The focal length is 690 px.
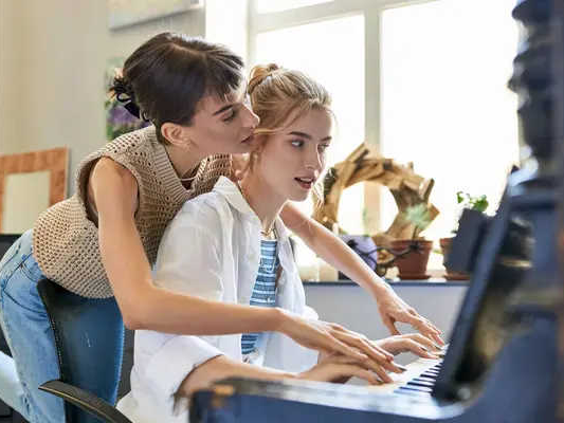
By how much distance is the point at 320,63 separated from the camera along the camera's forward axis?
2937 millimetres

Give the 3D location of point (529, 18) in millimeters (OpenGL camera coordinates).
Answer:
(114, 89, -319)

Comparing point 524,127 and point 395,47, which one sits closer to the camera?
point 524,127

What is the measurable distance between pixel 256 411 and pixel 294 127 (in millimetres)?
975

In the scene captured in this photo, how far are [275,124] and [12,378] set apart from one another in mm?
1006

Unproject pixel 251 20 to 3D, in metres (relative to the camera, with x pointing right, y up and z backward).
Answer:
(-0.14, 0.85, -3.07)

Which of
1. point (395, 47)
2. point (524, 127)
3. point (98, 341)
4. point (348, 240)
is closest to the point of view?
point (524, 127)

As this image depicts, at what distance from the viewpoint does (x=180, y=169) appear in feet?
4.43

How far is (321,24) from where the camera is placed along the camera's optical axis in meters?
2.96

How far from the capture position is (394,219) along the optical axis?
254 cm

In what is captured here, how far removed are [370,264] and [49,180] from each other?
1668 millimetres

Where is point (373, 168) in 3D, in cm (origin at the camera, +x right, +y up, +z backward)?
(33, 16, -254)

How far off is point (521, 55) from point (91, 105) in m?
3.02

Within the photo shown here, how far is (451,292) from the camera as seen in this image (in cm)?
213

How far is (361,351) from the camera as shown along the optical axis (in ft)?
2.41

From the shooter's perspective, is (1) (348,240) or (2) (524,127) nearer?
(2) (524,127)

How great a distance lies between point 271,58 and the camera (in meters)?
3.04

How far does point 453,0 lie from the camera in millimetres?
2638

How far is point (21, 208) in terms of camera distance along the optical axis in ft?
10.7

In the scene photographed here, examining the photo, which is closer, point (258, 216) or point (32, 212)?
point (258, 216)

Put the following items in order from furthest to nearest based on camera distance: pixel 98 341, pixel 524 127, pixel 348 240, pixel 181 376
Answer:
pixel 348 240 → pixel 98 341 → pixel 181 376 → pixel 524 127

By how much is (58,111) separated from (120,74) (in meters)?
2.06

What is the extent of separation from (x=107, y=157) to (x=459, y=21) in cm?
182
